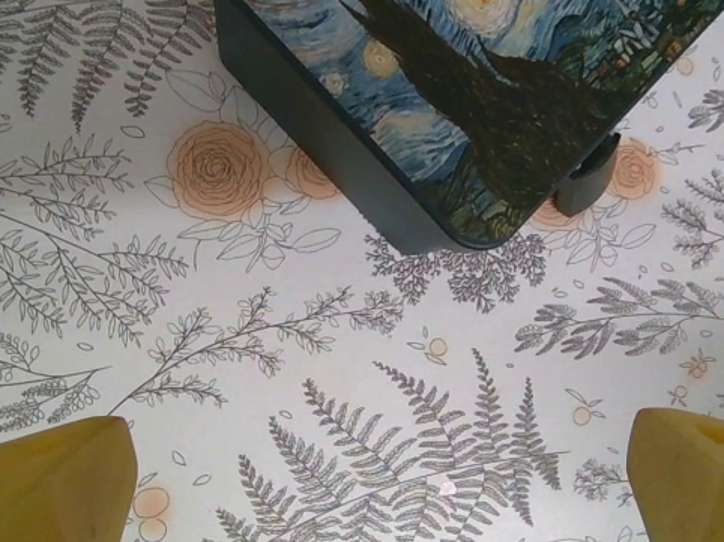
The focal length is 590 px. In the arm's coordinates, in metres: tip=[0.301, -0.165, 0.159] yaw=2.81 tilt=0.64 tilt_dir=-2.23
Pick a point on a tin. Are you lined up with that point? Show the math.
Tin: at (485, 29)
Where the gripper would land if lowered vertically: (293, 364)
Offset right in the image ~ 0.051 m
Offset up in the image ~ 0.109 m
Image right, in the arm's axes = (cos(yaw), sin(yaw)) = (cos(2.81), sin(2.81)) = (-0.946, 0.326)
Image up, in the arm's axes = (-sin(yaw), cos(yaw)) = (-0.326, -0.946)
Move = offset right * image right + offset up * image up = 0.051 * (-0.946, 0.326) + 0.109 * (-0.326, -0.946) = (-0.084, -0.086) m
New position = tip + move = (0.301, -0.165) + (-0.084, -0.086) = (0.217, -0.251) m
Distance to move = sqrt((-0.084)**2 + (-0.086)**2) = 0.120 m
Lined up (within 0.02 m)? 0.120 >= 0.02, so no
